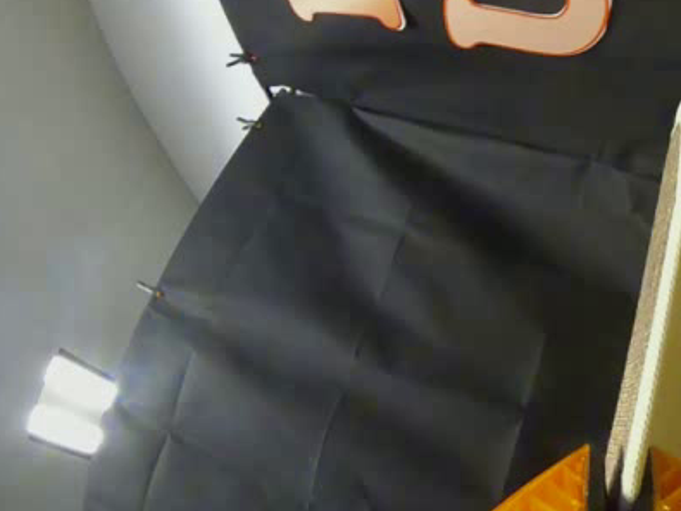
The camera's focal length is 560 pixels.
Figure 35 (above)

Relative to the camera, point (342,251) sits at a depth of 49 inches.
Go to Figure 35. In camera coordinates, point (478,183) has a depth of 47 inches.
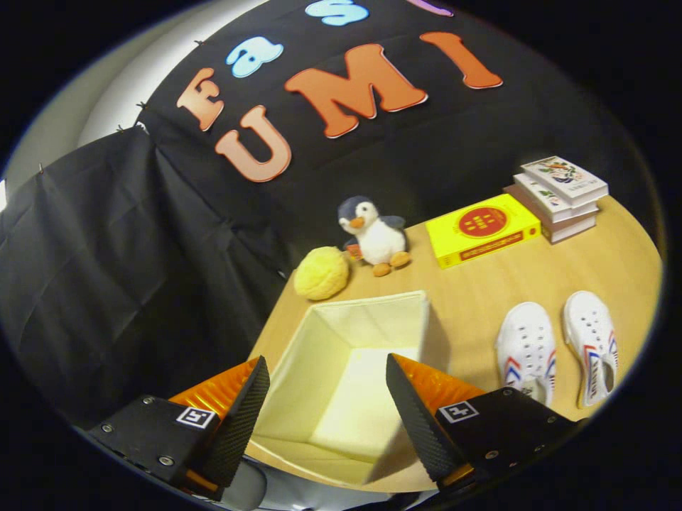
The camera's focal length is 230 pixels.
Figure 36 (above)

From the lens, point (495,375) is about 9 inches away.
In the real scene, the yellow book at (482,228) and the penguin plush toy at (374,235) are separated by 10 inches, point to point.
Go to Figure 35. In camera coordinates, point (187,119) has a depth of 91 inches.
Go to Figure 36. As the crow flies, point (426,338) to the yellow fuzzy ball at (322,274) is 16 inches.
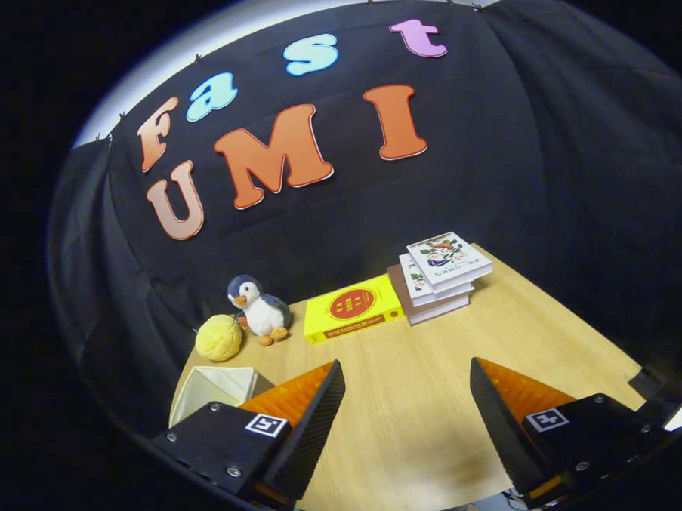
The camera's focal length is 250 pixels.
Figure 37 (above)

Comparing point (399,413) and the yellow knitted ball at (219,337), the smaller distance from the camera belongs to point (399,413).
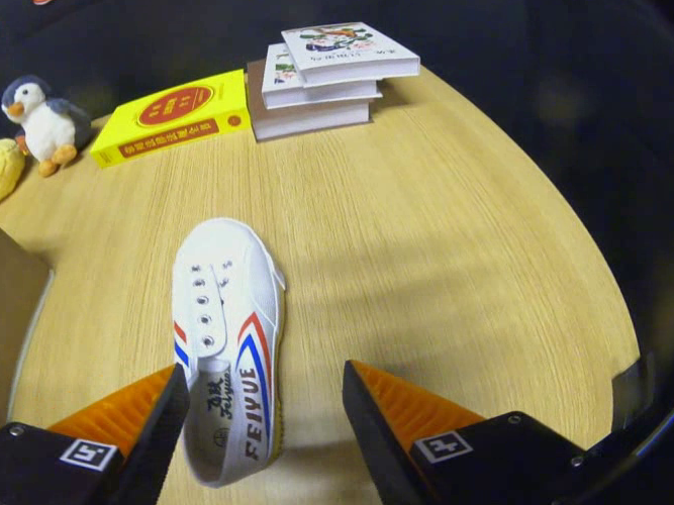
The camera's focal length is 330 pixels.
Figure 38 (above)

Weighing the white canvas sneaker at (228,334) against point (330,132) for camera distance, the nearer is the white canvas sneaker at (228,334).
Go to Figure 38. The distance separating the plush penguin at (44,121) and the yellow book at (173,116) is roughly 10 inches.
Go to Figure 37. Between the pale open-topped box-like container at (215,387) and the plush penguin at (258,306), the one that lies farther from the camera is the plush penguin.
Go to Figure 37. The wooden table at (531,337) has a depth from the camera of 14 inches.
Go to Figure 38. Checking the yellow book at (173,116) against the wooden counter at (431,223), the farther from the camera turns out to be the yellow book.
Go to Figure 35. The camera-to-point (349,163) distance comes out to 53 inches.
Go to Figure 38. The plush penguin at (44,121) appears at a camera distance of 14 inches.
